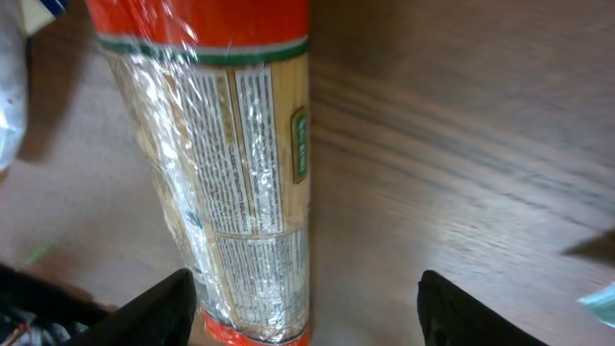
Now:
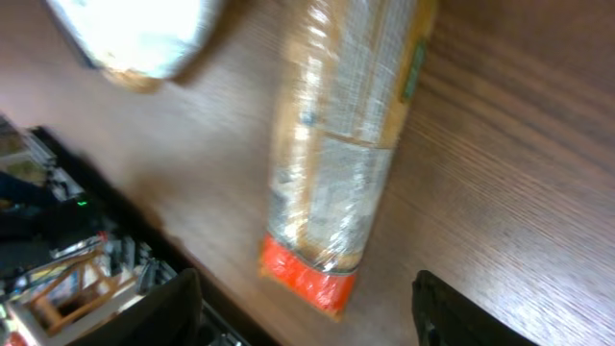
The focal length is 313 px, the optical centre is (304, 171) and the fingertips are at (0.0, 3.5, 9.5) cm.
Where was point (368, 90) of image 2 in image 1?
[252, 187]
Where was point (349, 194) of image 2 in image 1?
[269, 282]
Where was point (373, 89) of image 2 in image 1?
[257, 185]
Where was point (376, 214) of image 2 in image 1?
[310, 277]
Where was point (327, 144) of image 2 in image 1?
[225, 244]
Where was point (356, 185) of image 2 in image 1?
[275, 273]
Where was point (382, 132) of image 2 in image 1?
[285, 219]
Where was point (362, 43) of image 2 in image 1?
[222, 140]
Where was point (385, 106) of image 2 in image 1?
[278, 196]
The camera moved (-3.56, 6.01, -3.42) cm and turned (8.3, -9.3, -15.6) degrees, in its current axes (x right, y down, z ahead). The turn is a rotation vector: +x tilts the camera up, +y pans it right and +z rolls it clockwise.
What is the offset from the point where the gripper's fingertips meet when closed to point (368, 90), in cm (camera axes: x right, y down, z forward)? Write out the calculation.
In image 1: (252, 187)
Lens distortion: small
With the camera's turn undone = (252, 187) rotated by (-8.3, 9.3, 15.6) degrees = (294, 224)
Shift in y = 224 - 90 = 134 px
Pixels from centre = 224 - 171 = 53 px
Depth = (focal length * move down - pixels from centre * move ahead) / shift = (313 * 6.01 - 53 * (-3.42)) / 134 = (1881.13 - (-181.26)) / 134 = 2062.39 / 134 = 15.4 cm
Right of the camera = (x - centre x) * depth / focal length = (368 - 304) * 15.4 / 313 = 3.1 cm
Down from the camera = (y - centre y) * depth / focal length = (90 - 171) * 15.4 / 313 = -4.0 cm
Offset = (right, down, depth) - fingertips = (3.1, -4.0, 15.4) - (0.0, 3.5, 9.5) = (3.1, -7.5, 5.9) cm
If I closed now, would that point be between the fingertips? no
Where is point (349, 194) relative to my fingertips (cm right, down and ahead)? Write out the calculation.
In image 1: (269, 282)
Lens distortion: small
With the camera's turn undone = (269, 282) rotated by (-8.3, 9.3, 15.6) degrees = (283, 326)
Shift in y = 326 - 194 = 132 px
Pixels from centre = 326 - 171 = 155 px
Depth = (focal length * move down - pixels from centre * move ahead) / shift = (313 * 6.01 - 155 * (-3.42)) / 132 = (1881.13 - (-530.1)) / 132 = 2411.23 / 132 = 18.3 cm
Right of the camera = (x - centre x) * depth / focal length = (349 - 304) * 18.3 / 313 = 2.6 cm
Down from the camera = (y - centre y) * depth / focal length = (194 - 171) * 18.3 / 313 = 1.3 cm
Offset = (right, down, depth) - fingertips = (2.6, 1.3, 18.3) - (0.0, 3.5, 9.5) = (2.6, -2.2, 8.8) cm
If I closed now, would that point be between the fingertips? no
